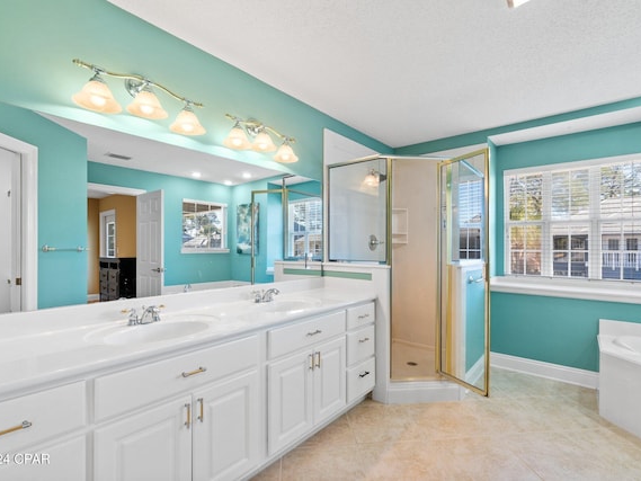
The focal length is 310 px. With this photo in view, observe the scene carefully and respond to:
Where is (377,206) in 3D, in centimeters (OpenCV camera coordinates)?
(55, -32, 297)

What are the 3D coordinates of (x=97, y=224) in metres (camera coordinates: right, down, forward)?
(-1.14, -0.08, 1.64)

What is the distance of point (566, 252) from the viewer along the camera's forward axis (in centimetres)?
325

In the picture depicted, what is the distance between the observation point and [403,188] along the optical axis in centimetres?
384

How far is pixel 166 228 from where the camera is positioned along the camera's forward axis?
1955 mm

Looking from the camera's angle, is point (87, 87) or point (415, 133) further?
point (415, 133)

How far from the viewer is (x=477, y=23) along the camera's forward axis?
1742 millimetres

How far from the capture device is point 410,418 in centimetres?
235

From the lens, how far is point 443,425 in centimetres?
226

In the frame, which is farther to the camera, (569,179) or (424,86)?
(569,179)

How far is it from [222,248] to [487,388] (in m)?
2.31

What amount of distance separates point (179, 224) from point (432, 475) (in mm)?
2092

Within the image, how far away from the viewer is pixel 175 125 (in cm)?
187

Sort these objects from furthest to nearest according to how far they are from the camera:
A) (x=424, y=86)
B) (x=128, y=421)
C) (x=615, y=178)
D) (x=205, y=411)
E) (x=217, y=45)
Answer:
1. (x=615, y=178)
2. (x=424, y=86)
3. (x=217, y=45)
4. (x=205, y=411)
5. (x=128, y=421)

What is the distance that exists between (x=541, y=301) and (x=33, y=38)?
4.18 metres

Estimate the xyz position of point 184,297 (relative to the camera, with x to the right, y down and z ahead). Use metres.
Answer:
(-0.83, 0.35, 1.95)

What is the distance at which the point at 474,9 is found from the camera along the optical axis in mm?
1644

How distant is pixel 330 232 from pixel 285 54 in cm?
154

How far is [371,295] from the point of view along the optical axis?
2.55 m

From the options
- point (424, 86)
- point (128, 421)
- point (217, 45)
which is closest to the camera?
point (128, 421)

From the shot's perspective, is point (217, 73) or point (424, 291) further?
point (424, 291)

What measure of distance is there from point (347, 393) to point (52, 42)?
2.59 metres

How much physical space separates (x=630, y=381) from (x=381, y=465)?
1843 millimetres
